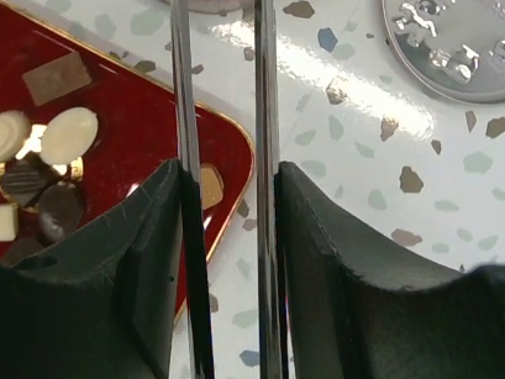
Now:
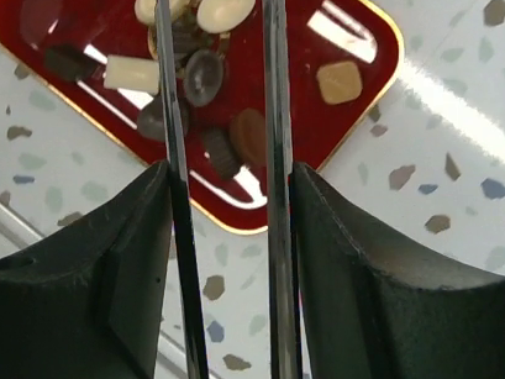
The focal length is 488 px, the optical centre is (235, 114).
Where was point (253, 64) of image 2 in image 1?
[112, 185]
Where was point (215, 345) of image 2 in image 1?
out of view
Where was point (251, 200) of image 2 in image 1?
hidden
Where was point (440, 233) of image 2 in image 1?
hidden
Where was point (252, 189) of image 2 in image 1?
hidden
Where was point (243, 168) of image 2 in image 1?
hidden
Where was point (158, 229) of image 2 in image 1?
on the gripper
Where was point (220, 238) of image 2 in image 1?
hidden
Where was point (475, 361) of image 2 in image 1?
on the gripper
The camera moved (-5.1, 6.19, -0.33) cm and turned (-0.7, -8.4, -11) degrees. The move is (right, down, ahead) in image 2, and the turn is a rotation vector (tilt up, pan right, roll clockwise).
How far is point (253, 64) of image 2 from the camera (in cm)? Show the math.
Same point in image 1: (112, 185)
Lens distortion: small
With the camera's turn undone = (112, 185) rotated by (0.7, 8.4, 11) degrees = (175, 160)
Disparity in y = 160 - 64 = 96 px
Pixels from centre = 160 - 114 = 46 px
Depth = (focal length * move down - pixels from centre * move ahead) / disparity = (488 * 6.19 - 46 * (-0.33)) / 96 = (3020.72 - (-15.18)) / 96 = 3035.9 / 96 = 31.6 cm
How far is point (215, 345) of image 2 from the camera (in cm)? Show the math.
Same point in image 1: out of view, so can't triangulate
Estimated depth ~ 33.9 cm
